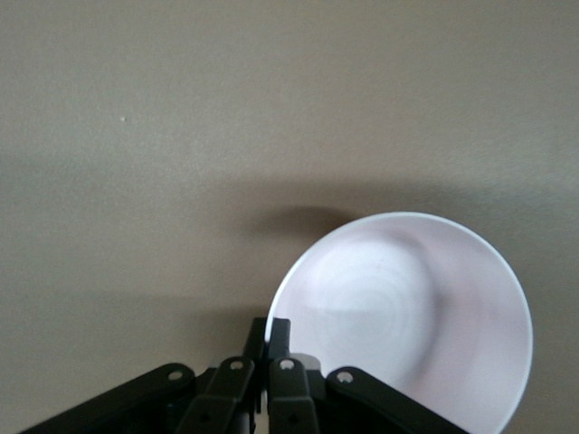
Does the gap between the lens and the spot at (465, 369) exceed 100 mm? yes
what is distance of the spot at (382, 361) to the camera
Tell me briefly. Somewhere near 200 mm.
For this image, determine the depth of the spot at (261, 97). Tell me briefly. Around 178 mm.
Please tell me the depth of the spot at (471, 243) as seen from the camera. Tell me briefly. 161 mm from the camera.
